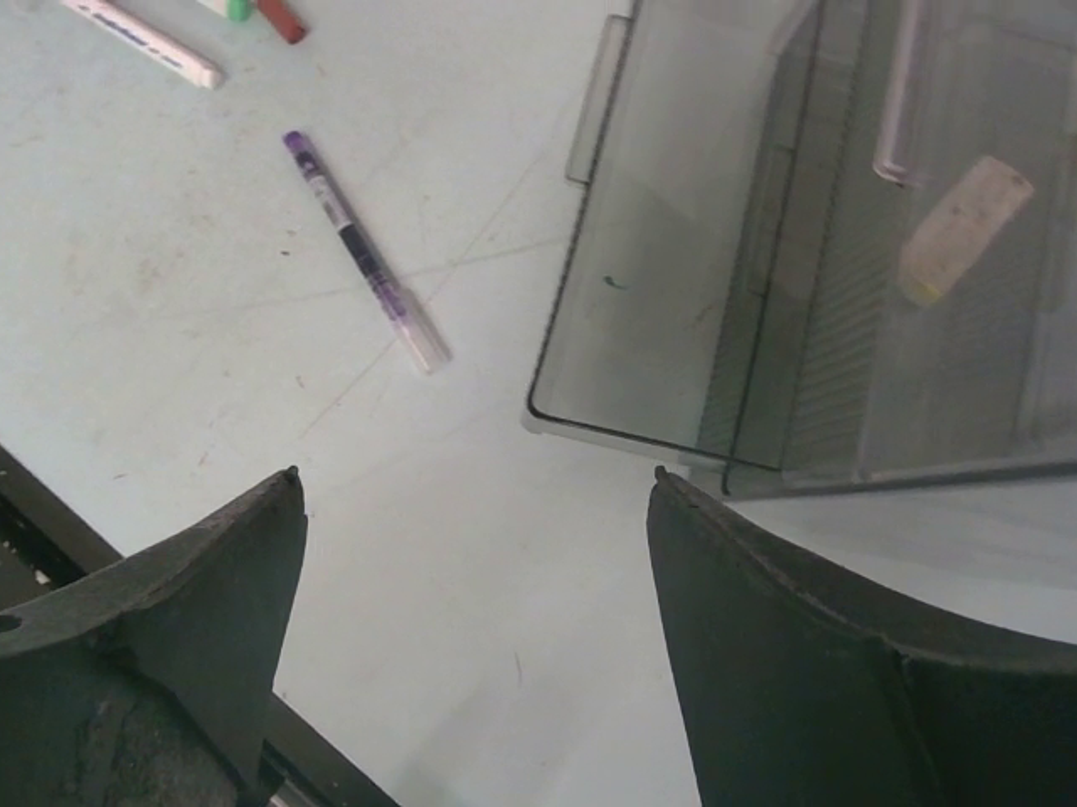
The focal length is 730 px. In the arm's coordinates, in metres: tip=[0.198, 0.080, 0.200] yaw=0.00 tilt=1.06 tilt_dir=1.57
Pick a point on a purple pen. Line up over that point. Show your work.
Purple pen: pixel (399, 306)
Where the gripper would land: (471, 510)
Offset right in the image ≈ -0.035 m
Offset up in the image ≈ 0.098 m
Image right, in the arm's axes = (cos(yaw), sin(yaw)) = (cos(0.00), sin(0.00)) = (1.000, 0.000)
Image up, in the arm's axes = (-sin(yaw), cos(yaw)) = (0.000, 1.000)
Move = offset right × image right + offset up × image up = -0.035 × (1.000, 0.000) + 0.098 × (0.000, 1.000) = (-0.035, 0.098) m
Target = tip + move = (0.198, 0.080) + (-0.035, 0.098) = (0.163, 0.178) m
Distance to move = √((-0.035)² + 0.098²) = 0.104 m
Lined up before the move (within 0.02 m)? 0.104 ≥ 0.02, so no
